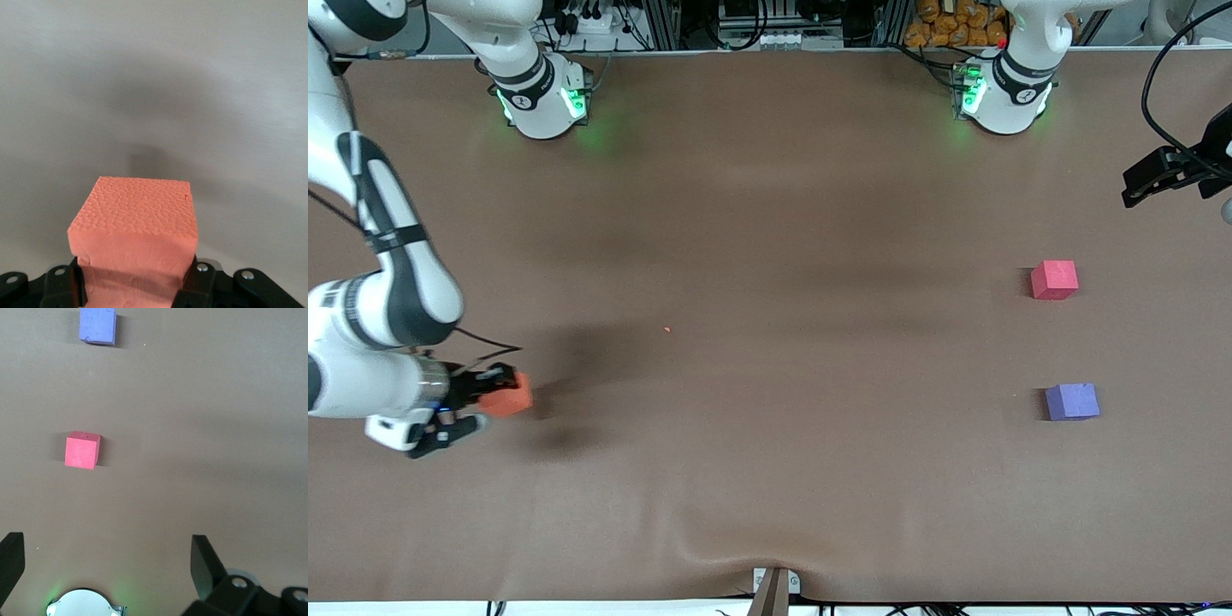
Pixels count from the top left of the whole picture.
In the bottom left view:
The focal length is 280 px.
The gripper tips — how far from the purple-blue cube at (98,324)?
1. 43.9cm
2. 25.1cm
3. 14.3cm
1.
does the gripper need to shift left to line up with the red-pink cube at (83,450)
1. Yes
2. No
1.
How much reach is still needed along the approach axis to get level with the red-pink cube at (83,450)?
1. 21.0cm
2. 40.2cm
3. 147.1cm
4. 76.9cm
2.
